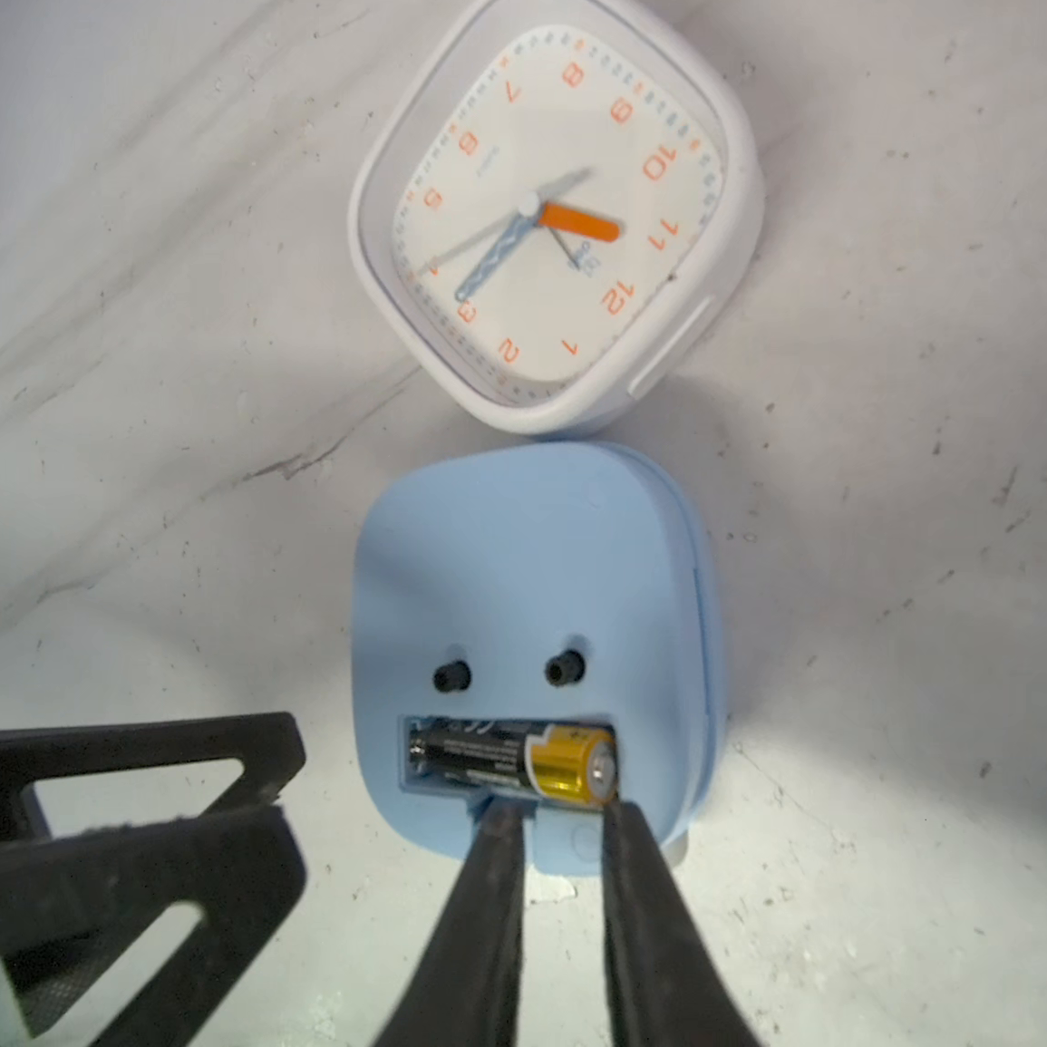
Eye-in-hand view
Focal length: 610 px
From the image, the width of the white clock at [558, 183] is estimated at 0.094m.
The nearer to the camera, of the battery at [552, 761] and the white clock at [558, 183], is the battery.
